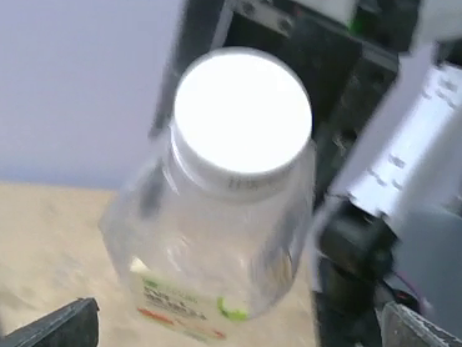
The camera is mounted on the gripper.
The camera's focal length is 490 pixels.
Determine whether the small bottle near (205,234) is within 70 mm of the end-effector fingertips. Answer yes or no.
Yes

How deep is the white cap relative to the fingertips, in the gripper's pointing direction, in millimetres?
Projected onto the approach axis, the distance from the fingertips to the white cap comes to 31 mm.

lateral delta fingertips to the white cap
I need it in millimetres.
The side offset from the fingertips to the white cap works out to 2 mm to the right.

